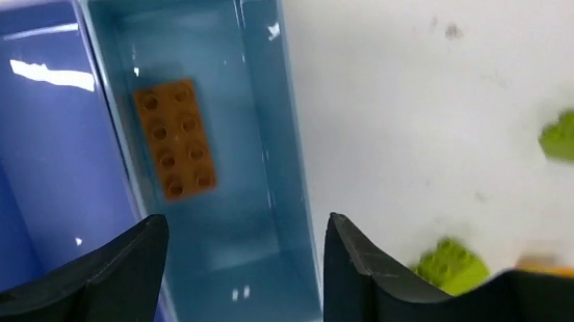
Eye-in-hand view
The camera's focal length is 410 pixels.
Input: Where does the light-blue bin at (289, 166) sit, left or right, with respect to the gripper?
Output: Right
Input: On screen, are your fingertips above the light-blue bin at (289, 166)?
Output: No
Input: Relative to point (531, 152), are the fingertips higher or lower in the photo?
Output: Lower
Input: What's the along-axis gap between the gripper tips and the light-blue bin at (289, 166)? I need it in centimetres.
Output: 5.0 cm
